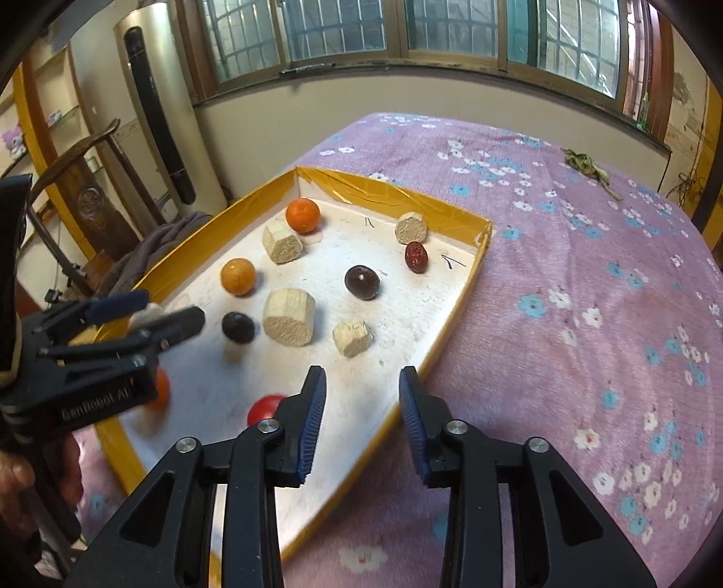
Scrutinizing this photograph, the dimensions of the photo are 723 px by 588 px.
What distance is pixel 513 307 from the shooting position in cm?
19.8

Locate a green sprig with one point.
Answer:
(585, 165)

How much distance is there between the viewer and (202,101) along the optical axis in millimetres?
1252

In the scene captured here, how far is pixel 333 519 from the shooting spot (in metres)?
0.120

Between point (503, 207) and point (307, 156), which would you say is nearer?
point (503, 207)

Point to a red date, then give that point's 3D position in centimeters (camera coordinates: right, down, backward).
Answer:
[417,257], at (4.8, -3.7, -22.3)

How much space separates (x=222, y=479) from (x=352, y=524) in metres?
0.100

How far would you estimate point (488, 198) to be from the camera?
11.76 inches

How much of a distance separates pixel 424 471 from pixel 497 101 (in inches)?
50.68

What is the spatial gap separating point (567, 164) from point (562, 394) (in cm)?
48.4

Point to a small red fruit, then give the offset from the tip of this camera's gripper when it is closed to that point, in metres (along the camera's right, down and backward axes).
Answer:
(265, 408), offset (-0.053, 0.023, -0.011)

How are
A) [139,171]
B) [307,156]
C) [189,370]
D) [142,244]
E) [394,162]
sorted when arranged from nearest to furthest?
[189,370]
[394,162]
[307,156]
[142,244]
[139,171]

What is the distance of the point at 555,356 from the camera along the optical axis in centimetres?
16.6

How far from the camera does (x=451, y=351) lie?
0.182m

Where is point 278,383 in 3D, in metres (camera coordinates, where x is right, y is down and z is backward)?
(-0.055, 0.055, -0.176)

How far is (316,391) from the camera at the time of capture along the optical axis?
98 millimetres

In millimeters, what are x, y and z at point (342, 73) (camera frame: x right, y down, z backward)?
(-77, -1064, -975)

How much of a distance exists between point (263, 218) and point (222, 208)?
1787 mm

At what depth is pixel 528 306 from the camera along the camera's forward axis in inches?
7.66

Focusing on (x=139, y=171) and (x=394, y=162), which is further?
(x=139, y=171)
